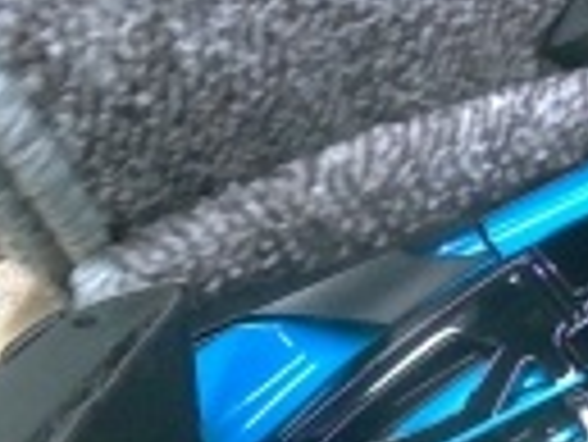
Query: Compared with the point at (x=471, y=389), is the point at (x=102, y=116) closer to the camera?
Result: Nope.
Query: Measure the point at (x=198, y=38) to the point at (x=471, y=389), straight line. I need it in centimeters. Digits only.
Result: 4.9
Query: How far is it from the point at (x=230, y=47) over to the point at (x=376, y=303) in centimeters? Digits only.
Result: 3.4
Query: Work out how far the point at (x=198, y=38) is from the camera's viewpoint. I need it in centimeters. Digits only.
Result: 11.0
